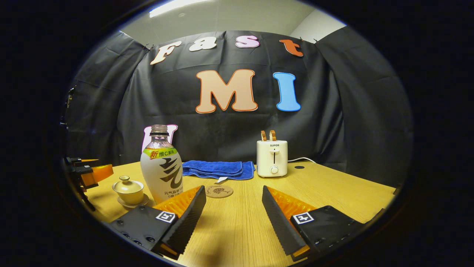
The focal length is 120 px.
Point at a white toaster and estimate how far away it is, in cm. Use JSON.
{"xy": [272, 157], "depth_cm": 44.4}
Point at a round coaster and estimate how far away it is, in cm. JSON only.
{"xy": [219, 191], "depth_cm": 35.8}
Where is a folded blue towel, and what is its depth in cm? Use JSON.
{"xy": [218, 168], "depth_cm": 56.7}
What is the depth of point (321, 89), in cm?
63.2
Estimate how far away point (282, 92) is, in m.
0.680
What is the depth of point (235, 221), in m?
0.193
